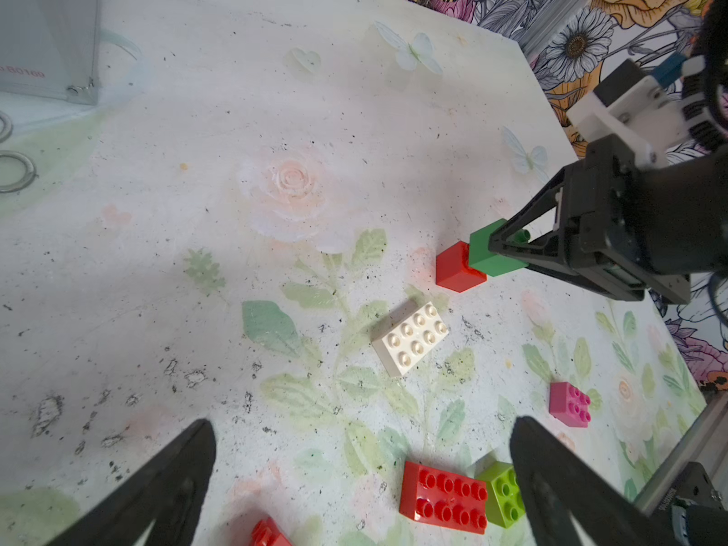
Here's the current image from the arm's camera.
which one closer to camera, the worktop at [223, 189] or the point at [636, 40]?
The worktop at [223, 189]
i need the depth for the small red brick at [457, 267]
Around 29.0 cm
Depth of the point at [472, 398] from the viewer?
Around 28.9 cm
